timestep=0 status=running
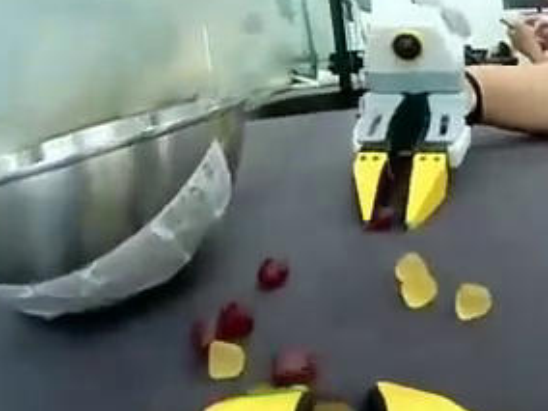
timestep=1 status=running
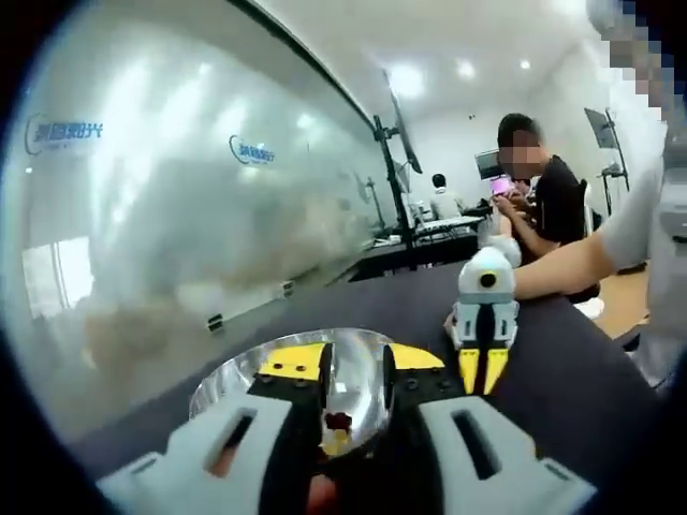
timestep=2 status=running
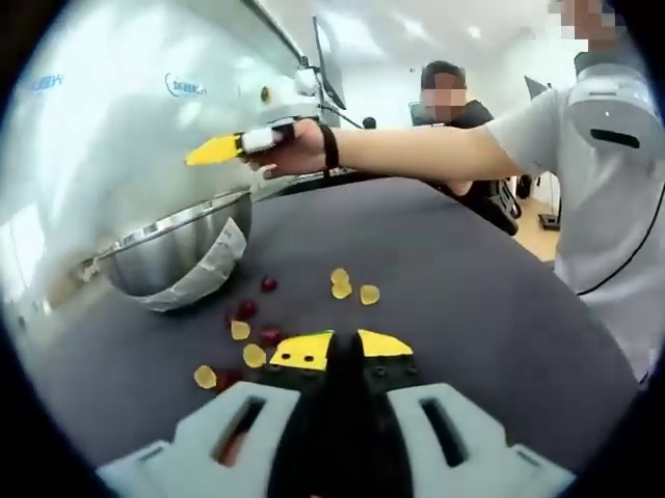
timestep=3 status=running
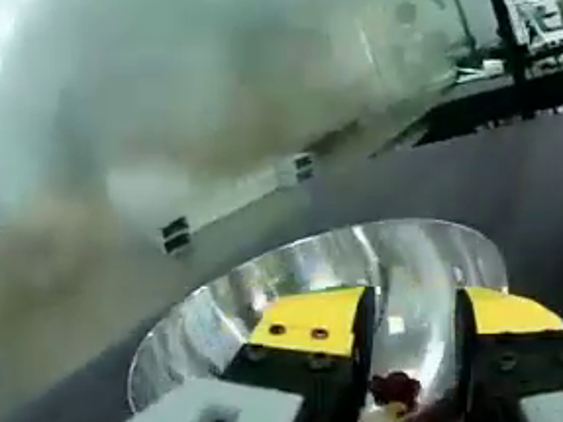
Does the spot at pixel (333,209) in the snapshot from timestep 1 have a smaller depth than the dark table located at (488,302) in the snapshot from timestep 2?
No.
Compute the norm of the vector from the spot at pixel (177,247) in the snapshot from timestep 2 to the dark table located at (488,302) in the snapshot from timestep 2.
23.1 centimetres.
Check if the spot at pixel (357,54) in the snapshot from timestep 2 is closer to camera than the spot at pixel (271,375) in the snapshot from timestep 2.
No.
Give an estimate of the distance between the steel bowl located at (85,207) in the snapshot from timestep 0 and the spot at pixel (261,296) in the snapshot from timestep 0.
9.8 centimetres.
